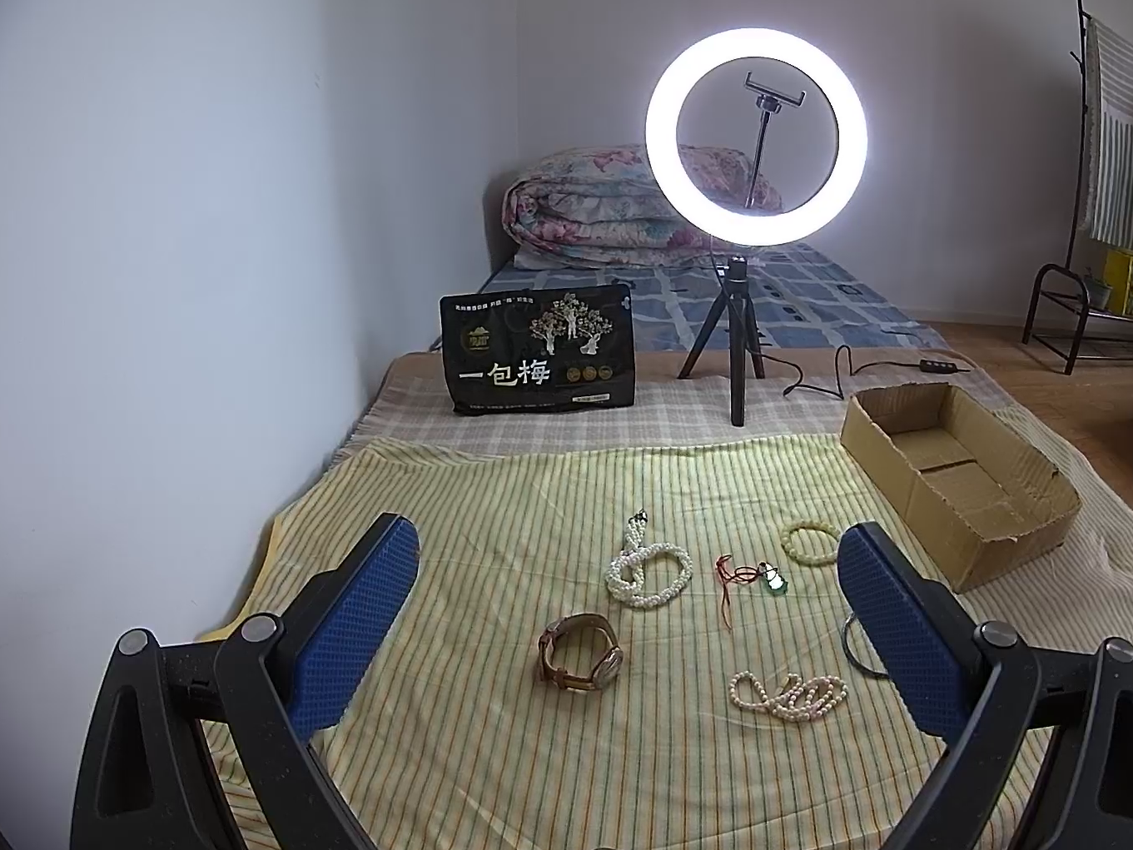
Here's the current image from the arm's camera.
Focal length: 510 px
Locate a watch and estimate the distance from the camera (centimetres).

581,654, 32.7 centimetres

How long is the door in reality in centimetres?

can't see any door

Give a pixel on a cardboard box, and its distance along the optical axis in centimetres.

958,484, 46.9 centimetres

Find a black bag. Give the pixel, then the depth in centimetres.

538,358, 62.3 centimetres

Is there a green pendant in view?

yes

